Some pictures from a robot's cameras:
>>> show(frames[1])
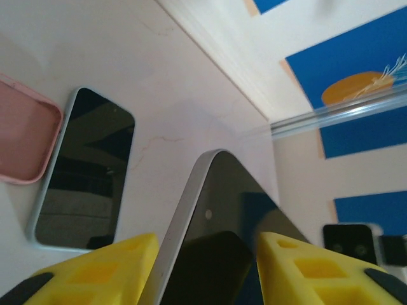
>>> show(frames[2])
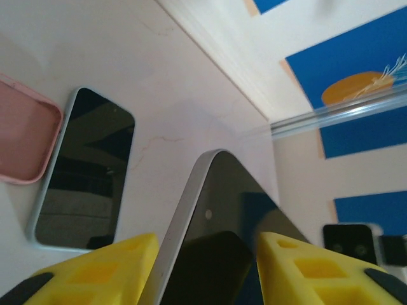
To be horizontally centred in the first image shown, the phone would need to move right.
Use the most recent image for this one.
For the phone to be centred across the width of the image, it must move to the right.
